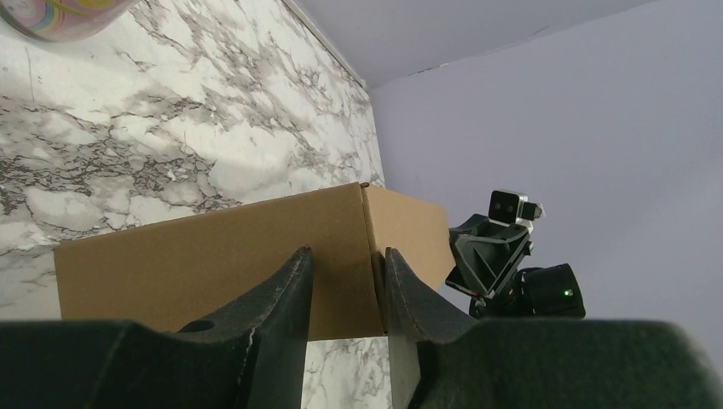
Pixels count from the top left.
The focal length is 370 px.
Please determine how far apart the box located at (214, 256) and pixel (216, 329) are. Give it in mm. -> 97mm
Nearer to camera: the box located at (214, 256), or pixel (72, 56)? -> the box located at (214, 256)
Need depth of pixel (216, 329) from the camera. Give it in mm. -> 70mm
